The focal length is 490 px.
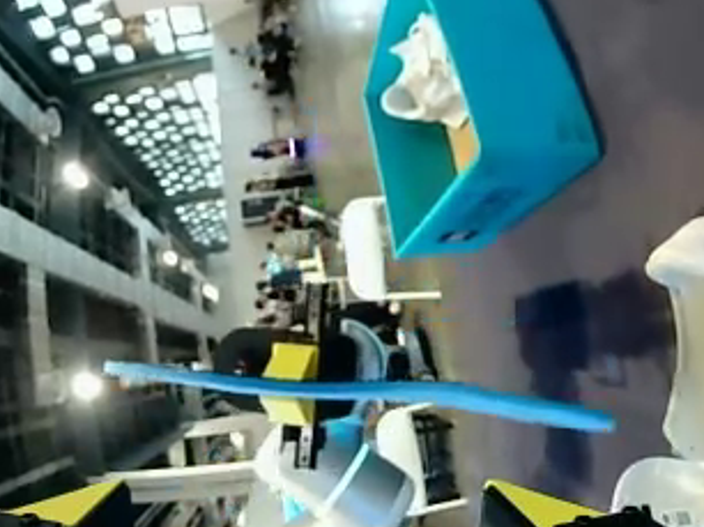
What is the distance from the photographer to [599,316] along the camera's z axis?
0.467m

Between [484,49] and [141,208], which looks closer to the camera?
[484,49]

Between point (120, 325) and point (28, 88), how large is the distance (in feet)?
12.722

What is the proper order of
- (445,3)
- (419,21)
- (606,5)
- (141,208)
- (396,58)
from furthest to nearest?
(141,208) → (396,58) → (419,21) → (445,3) → (606,5)

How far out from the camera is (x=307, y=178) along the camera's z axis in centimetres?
670.0

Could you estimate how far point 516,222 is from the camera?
0.631 m

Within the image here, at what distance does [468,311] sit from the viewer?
84.8 cm

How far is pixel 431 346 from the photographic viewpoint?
3.647 metres

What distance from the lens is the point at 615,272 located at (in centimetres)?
43.5

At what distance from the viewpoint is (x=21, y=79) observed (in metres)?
5.166

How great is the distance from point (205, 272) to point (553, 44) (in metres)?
7.271

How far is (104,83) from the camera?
21.372 feet

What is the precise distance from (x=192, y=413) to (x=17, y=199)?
4106mm

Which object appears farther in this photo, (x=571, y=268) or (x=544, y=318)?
(x=544, y=318)

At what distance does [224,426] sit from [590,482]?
6.734m

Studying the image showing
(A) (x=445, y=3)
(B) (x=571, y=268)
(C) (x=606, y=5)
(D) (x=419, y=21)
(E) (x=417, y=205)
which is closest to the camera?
(C) (x=606, y=5)

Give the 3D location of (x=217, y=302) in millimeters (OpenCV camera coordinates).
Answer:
(-2029, 577, 7110)

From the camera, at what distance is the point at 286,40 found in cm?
670.4

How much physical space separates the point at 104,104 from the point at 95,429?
16.177ft

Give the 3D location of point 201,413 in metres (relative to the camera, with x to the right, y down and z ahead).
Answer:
(-2.299, 2.277, 6.914)

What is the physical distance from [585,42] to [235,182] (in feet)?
22.680

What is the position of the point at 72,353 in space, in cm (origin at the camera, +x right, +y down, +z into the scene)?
(-374.0, 114.5, 564.4)
